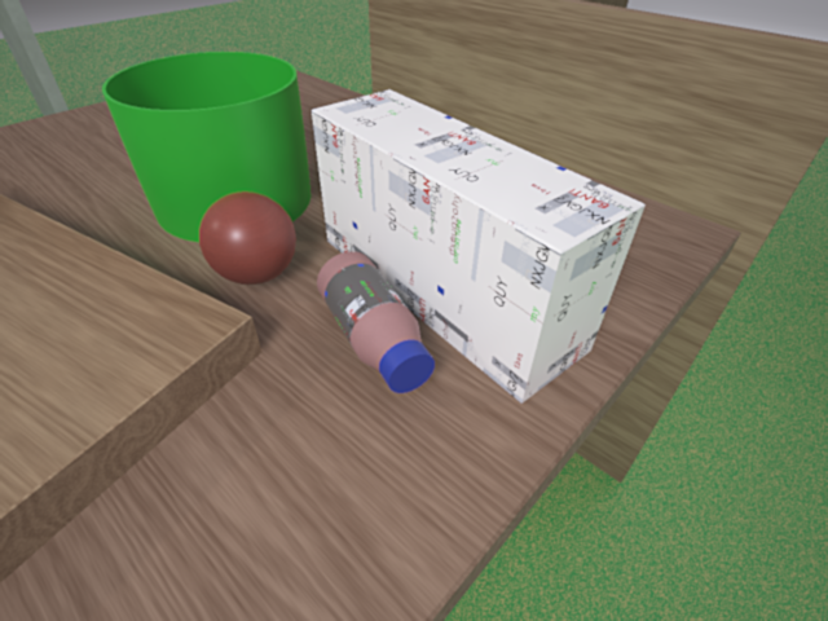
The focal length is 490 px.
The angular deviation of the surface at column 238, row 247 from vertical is 24 deg.
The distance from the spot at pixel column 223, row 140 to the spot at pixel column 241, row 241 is 86mm.
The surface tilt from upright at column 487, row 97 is 0 deg.
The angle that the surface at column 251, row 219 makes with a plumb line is 54 deg.
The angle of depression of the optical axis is 42 deg.
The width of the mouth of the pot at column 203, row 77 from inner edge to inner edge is 140mm.
